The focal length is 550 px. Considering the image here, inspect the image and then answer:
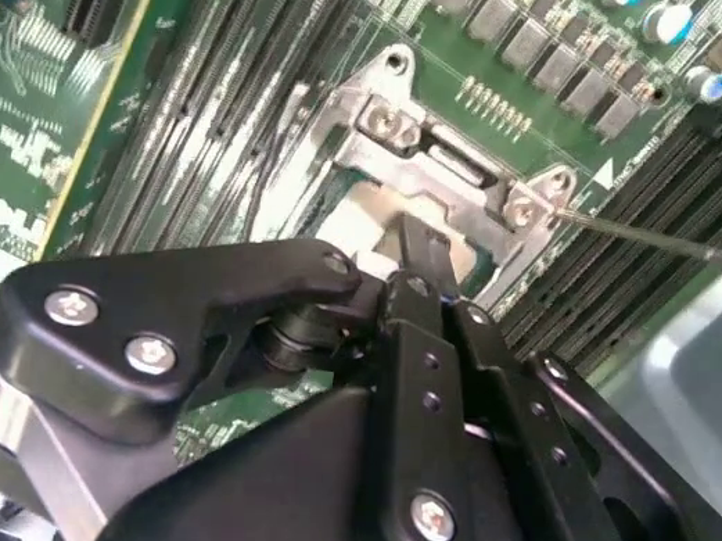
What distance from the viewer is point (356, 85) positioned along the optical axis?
0.143 meters

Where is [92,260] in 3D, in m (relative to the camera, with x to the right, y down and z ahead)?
(-0.039, -0.001, 0.080)

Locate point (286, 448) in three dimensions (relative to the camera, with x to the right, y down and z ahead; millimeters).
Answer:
(-10, 23, 71)

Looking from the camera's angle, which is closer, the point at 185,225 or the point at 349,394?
the point at 349,394

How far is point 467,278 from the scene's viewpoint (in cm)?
16.5

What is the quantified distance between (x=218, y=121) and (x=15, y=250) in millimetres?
79

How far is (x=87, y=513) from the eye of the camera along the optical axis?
61 mm

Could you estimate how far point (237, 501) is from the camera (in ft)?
0.200

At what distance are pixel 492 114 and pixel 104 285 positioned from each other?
0.109 meters

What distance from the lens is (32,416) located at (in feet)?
0.222

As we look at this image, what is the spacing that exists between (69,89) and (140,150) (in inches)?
0.91

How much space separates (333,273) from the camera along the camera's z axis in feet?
0.372

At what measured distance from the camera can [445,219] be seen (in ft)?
0.508

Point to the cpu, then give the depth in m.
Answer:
[359, 215], 0.154 m

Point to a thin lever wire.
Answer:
(689,244)

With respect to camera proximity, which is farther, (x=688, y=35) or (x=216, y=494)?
(x=688, y=35)

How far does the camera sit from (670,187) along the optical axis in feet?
0.503

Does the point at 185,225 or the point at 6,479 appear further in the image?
the point at 185,225
